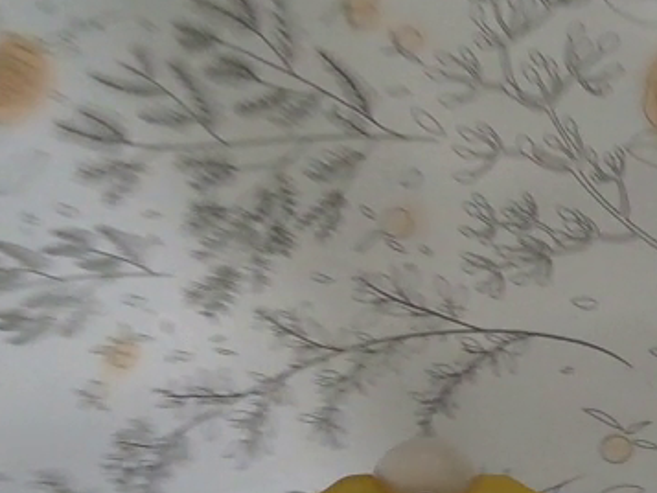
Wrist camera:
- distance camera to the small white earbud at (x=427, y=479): 8.9 cm
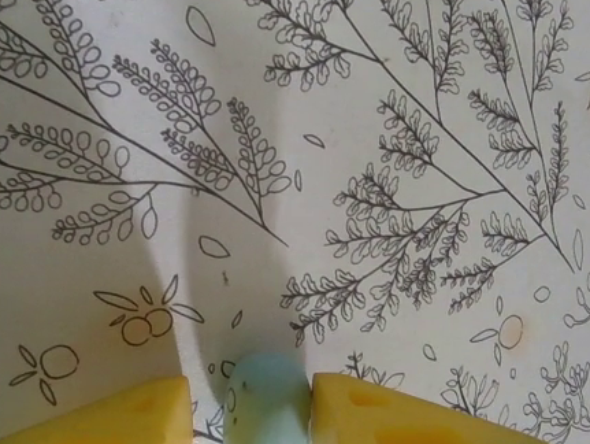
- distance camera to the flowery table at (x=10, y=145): 7.3 cm
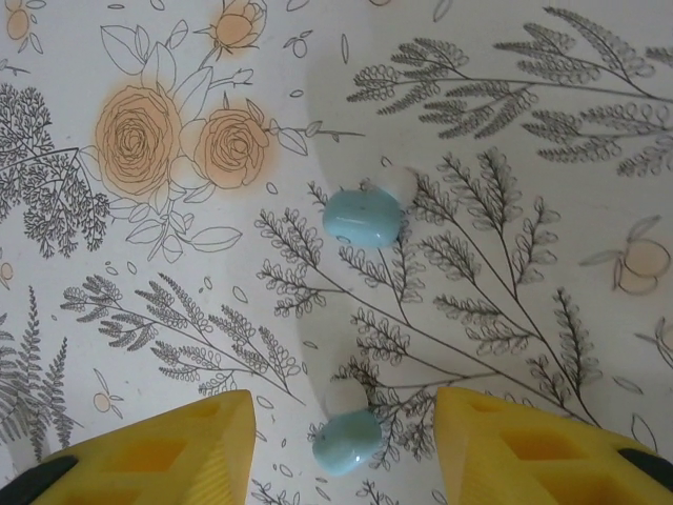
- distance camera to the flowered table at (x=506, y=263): 10.9 cm
